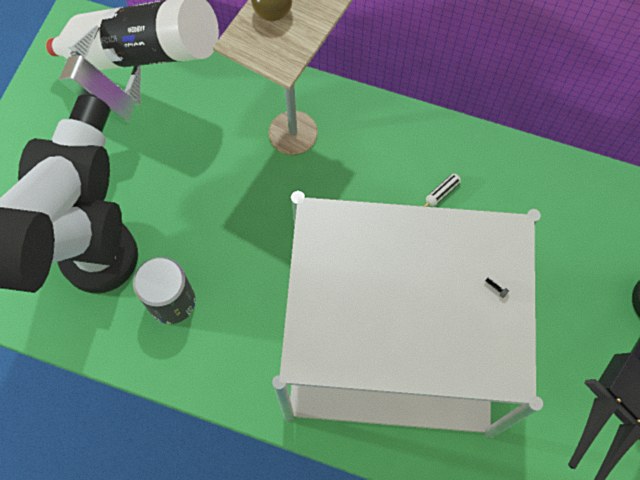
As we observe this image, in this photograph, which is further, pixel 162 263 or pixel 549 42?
pixel 549 42

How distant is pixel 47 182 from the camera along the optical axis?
1.015 metres

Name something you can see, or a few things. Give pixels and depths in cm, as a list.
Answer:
- can [164,290]: 113.2 cm
- bottle [143,34]: 114.2 cm

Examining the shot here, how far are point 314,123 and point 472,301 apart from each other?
0.509m

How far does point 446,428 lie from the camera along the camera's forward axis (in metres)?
1.159

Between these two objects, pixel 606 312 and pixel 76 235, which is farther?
pixel 606 312

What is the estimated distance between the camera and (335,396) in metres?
1.176

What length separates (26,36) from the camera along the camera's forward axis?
2.281 metres

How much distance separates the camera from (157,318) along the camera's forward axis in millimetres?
1204

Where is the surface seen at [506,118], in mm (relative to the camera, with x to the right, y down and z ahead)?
(383, -249, 1642)

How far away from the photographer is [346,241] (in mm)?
976

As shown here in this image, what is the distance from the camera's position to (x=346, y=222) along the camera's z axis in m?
0.985

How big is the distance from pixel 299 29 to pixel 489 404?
59.8 cm

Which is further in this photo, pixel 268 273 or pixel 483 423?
pixel 268 273

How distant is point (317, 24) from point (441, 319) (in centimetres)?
41.5

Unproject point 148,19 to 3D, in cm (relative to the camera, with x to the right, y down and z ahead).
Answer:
(-24.3, -31.3, 113.5)

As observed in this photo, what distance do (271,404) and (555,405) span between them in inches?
16.52

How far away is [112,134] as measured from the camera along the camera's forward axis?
134.2cm
